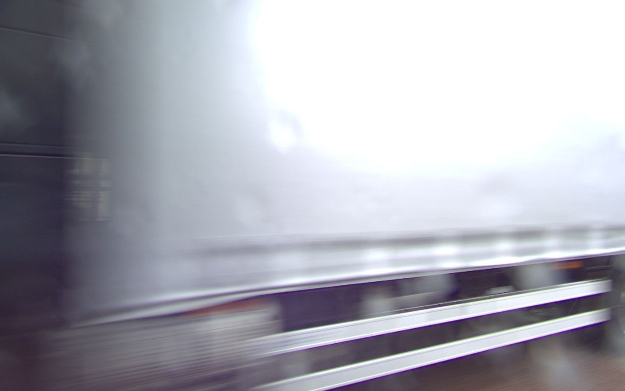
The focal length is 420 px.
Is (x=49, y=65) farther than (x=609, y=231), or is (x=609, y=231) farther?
(x=609, y=231)

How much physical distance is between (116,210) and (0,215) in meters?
0.41

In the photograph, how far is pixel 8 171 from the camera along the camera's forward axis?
1.56 metres

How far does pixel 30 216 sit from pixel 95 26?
31.2 inches

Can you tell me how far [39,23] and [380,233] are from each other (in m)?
1.90

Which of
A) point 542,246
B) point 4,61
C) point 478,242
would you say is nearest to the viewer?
point 4,61

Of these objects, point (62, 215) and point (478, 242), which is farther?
point (478, 242)

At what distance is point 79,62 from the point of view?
1690 mm

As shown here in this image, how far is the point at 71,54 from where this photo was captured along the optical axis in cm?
168

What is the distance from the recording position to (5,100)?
1531mm

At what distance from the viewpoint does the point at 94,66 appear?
1.69 m

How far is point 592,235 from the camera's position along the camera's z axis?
132 inches

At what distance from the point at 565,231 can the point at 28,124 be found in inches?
144

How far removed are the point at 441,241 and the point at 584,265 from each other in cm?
153

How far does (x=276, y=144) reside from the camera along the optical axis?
2.11 meters

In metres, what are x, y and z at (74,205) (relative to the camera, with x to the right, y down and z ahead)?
(-0.98, 0.04, 1.68)

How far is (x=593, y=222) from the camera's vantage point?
11.2ft

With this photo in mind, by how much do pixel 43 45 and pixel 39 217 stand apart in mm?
661

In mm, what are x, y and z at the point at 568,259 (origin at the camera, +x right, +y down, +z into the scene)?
(1979, 473, 3314)

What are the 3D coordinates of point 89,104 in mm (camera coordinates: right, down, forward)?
(-937, -367, 1712)

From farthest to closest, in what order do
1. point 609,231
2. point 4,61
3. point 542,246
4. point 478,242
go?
point 609,231, point 542,246, point 478,242, point 4,61

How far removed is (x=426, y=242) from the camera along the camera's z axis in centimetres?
266

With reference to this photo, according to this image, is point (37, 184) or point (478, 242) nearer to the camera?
point (37, 184)
